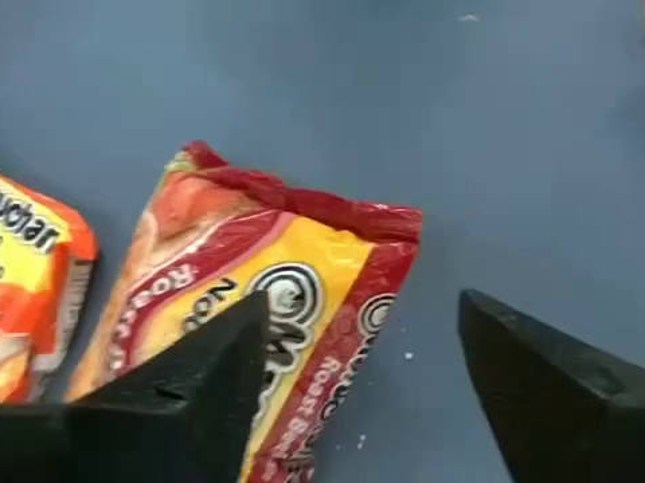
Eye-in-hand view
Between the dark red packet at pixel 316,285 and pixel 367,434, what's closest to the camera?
The dark red packet at pixel 316,285.
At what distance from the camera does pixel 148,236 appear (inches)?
Approx. 6.4 in.
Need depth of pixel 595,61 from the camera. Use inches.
Approx. 6.0 in.
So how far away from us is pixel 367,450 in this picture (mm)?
Approx. 160 mm.
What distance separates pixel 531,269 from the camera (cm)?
Approx. 15.0 cm.
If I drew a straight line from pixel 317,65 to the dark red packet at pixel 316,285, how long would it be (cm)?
Approx. 11.5 cm.
